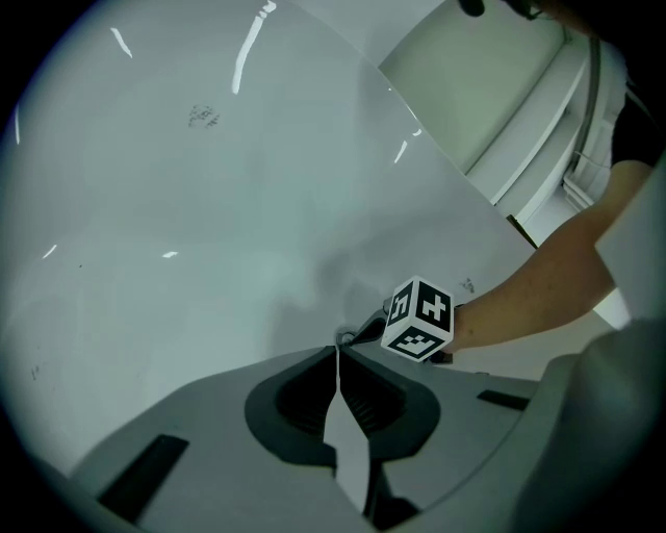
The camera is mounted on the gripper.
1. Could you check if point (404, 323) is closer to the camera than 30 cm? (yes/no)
Yes.
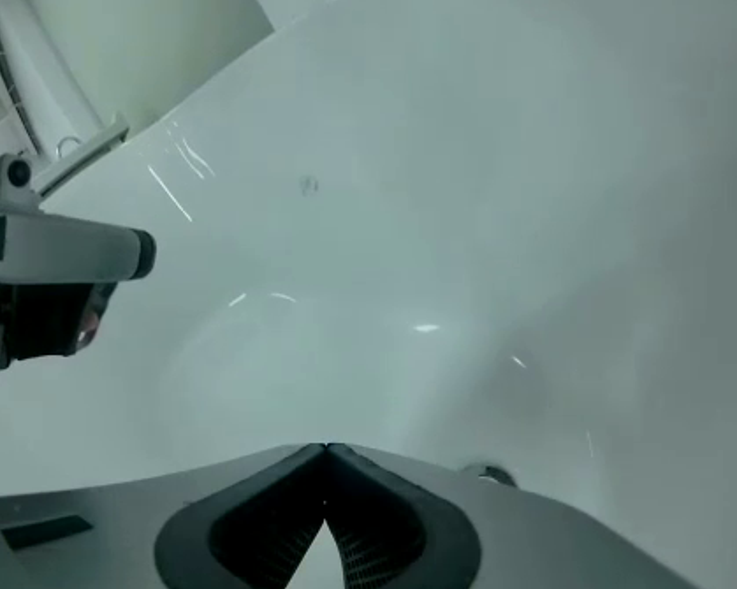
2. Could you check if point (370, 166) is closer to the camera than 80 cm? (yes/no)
Yes.
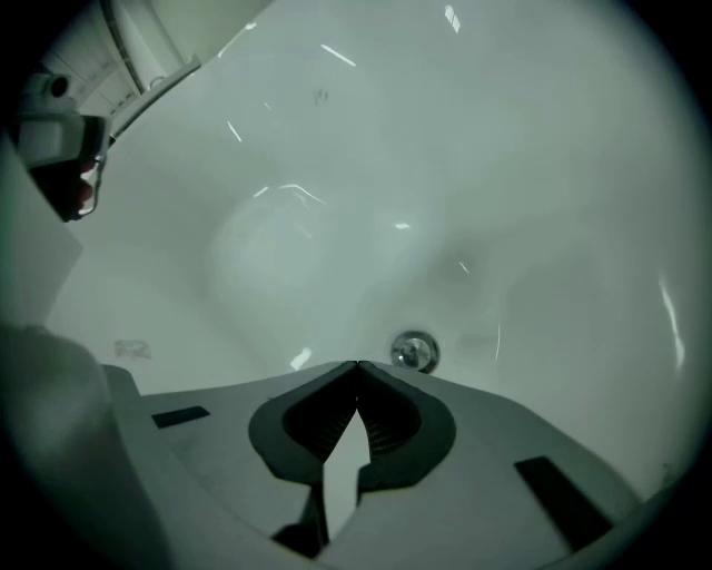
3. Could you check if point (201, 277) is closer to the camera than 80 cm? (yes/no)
Yes.
